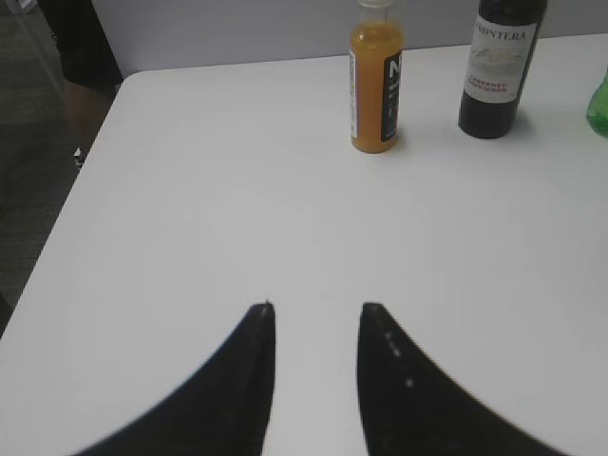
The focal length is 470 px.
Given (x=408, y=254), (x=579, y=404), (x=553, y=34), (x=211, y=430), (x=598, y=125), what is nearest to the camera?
(x=211, y=430)

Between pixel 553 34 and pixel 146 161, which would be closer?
pixel 146 161

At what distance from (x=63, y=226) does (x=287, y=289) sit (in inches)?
9.05

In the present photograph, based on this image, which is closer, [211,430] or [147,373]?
[211,430]

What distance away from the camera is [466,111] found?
50.5cm

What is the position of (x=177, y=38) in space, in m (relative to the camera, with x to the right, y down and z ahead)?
(-0.164, -0.226, 0.610)

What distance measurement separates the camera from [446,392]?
0.257 feet

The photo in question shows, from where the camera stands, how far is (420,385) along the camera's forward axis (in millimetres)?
81

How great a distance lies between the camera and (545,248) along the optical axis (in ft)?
1.327

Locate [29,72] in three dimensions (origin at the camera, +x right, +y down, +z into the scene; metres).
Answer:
(-1.175, -0.600, 2.023)

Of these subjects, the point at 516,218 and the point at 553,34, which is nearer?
the point at 516,218

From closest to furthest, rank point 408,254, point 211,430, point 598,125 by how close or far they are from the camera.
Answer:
point 211,430
point 408,254
point 598,125

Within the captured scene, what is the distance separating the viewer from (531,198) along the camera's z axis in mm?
447

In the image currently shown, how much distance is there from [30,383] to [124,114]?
333mm

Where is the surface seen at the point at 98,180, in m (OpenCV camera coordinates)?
(-0.215, -0.034, 0.493)

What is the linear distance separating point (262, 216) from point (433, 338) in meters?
0.190

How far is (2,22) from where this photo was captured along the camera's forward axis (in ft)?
7.752

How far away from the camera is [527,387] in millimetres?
324

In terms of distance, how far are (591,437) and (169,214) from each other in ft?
1.239

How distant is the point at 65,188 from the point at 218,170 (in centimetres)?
122.8

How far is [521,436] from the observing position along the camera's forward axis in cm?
6.6

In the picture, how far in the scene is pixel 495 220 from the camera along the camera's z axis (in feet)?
1.410

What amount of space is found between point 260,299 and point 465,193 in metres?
0.224
